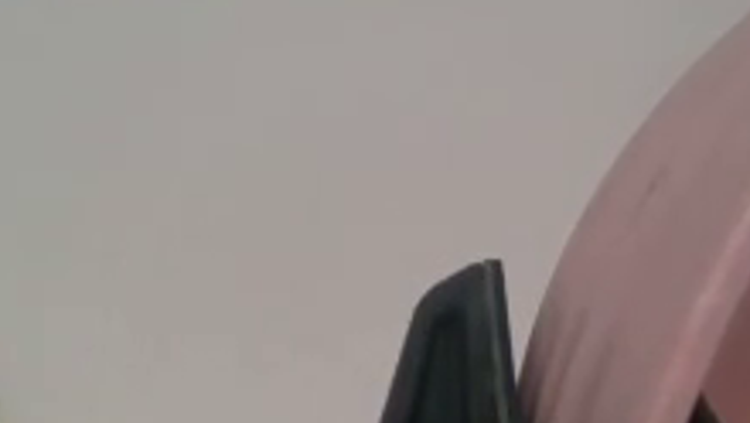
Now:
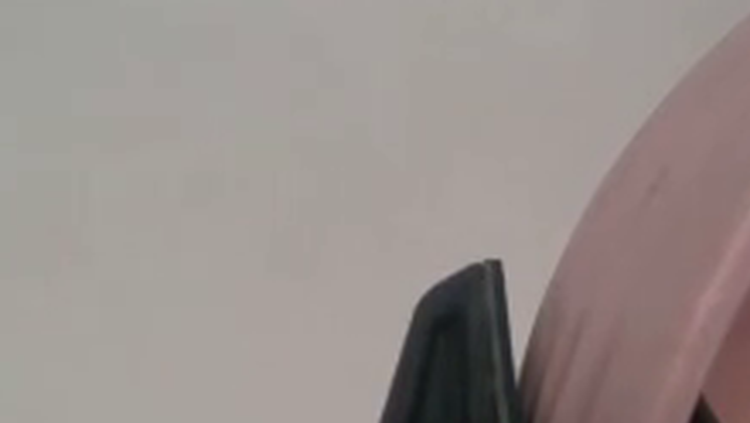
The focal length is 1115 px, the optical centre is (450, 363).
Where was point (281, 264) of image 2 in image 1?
hidden
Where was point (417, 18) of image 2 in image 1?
[576, 170]
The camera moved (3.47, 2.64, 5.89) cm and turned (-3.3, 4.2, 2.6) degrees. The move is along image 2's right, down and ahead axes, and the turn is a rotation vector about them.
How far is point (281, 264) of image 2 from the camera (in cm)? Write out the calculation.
In image 1: hidden, so can't triangulate
Depth by eye ~ 40.3 cm
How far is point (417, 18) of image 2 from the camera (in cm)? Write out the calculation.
In image 1: (576, 170)
Lens distortion: small
Corrected for the turn = (576, 170) rotated by (3.3, -4.2, -2.6) degrees = (484, 101)
Parallax in y = 101 - 18 = 83 px
Pixels from centre = 101 - 363 = -262 px
Depth = (focal length * move down - pixels from centre * move ahead) / parallax = (1115 * 2.64 - (-262) * 5.89) / 83 = (2943.6 - (-1543.18)) / 83 = 4486.78 / 83 = 54.1 cm
